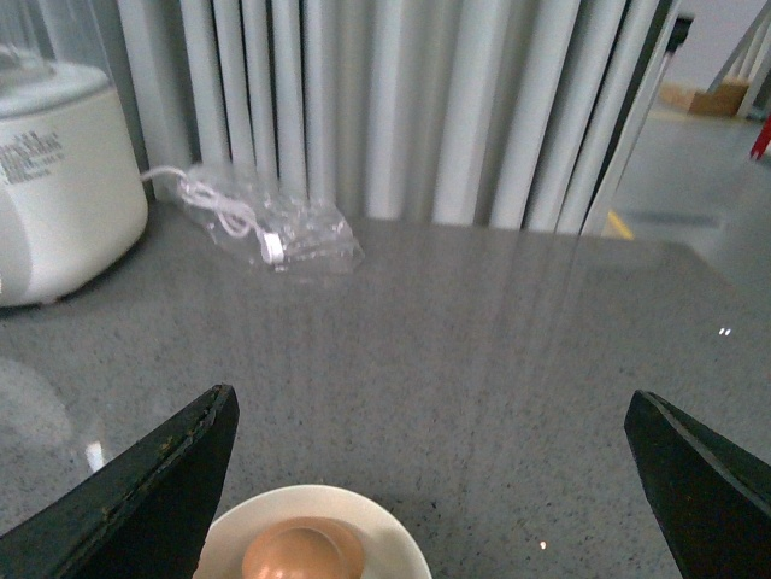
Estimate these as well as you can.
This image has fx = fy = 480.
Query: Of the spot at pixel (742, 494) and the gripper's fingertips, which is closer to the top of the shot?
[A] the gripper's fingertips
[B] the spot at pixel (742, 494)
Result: A
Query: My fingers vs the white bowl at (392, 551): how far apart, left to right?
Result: Left by 5 mm.
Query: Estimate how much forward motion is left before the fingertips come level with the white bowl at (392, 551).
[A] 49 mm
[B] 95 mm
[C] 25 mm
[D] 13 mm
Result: A
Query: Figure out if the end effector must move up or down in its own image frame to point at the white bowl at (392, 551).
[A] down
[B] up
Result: A
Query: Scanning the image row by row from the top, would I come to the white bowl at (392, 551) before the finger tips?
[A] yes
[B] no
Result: B
